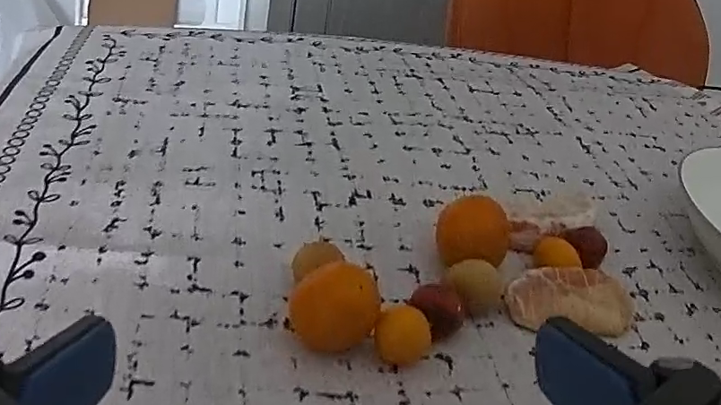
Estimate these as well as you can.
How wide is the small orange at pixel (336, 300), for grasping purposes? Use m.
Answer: I'd put it at 0.037 m.
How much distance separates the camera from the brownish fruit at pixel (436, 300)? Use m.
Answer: Maybe 0.283 m.
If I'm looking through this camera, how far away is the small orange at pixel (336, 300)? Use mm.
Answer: It's 264 mm away.
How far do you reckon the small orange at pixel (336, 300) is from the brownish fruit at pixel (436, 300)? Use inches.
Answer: I get 1.9 in.
